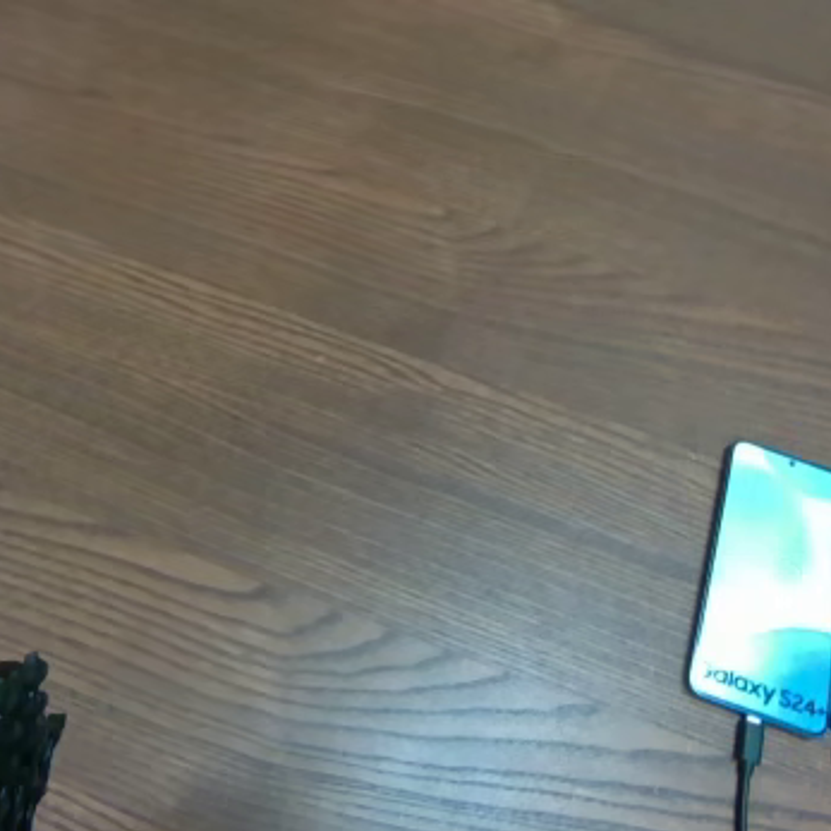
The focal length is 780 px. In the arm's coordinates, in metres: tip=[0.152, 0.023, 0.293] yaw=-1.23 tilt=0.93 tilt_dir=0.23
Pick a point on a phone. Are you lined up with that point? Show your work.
Phone: at (767, 631)
Going straight down, the gripper lands at: (326, 789)
Gap right in the image ≈ 0.233 m
Gap up in the image ≈ 0.081 m
Image right, in the arm's axes = (cos(yaw), sin(yaw)) = (cos(-1.23), sin(-1.23)) = (0.334, -0.942)
Image up, in the arm's axes = (-sin(yaw), cos(yaw)) = (0.942, 0.334)
Move = gap right * image right + gap up * image up = 0.233 * (0.334, -0.942) + 0.081 * (0.942, 0.334) = (0.154, -0.192) m
Target = tip + move = (0.152, 0.023) + (0.154, -0.192) = (0.306, -0.169) m
Length of the move = sqrt(0.154^2 + (-0.192)^2) = 0.246 m
Lined up (within 0.02 m)? 0.246 >= 0.02, so no
